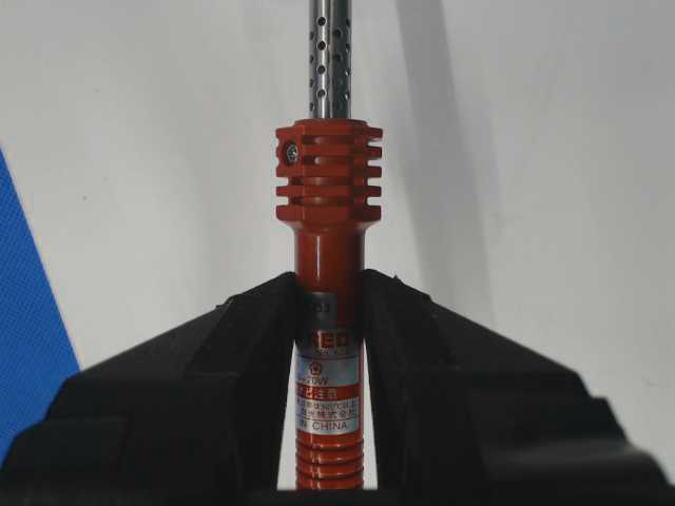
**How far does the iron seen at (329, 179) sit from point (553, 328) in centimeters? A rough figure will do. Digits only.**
12

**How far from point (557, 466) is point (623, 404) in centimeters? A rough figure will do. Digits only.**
19

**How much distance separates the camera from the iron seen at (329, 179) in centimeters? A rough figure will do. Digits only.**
15

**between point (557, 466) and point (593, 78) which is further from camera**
point (593, 78)

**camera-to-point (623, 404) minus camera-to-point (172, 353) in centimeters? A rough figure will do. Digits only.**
14

